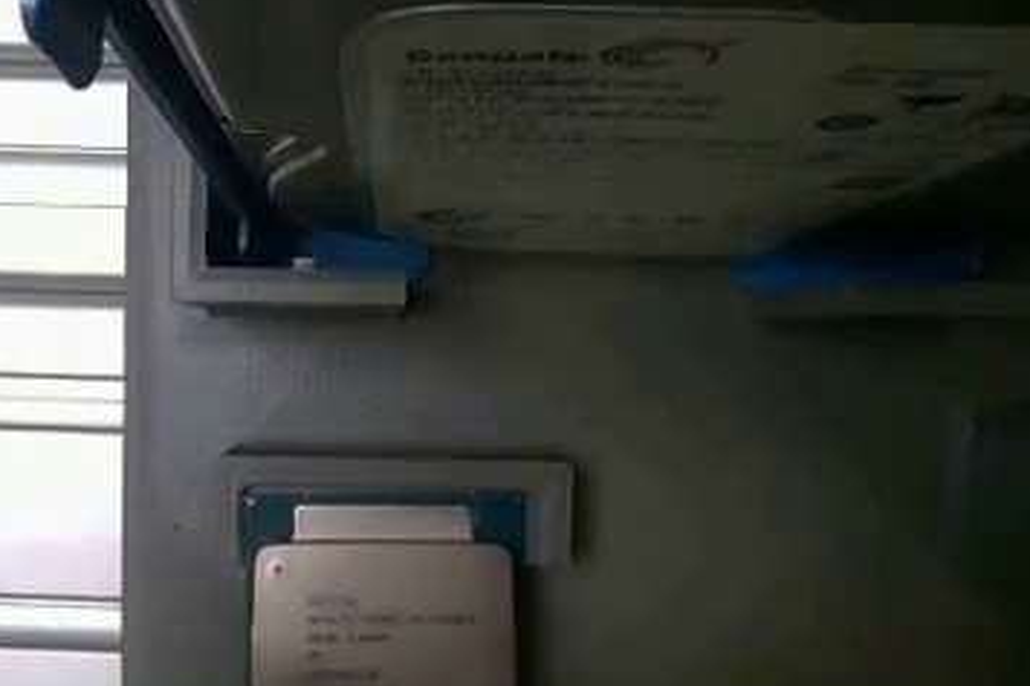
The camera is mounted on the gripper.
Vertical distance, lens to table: 20 centimetres
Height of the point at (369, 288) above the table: 4 centimetres
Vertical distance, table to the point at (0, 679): 0 centimetres
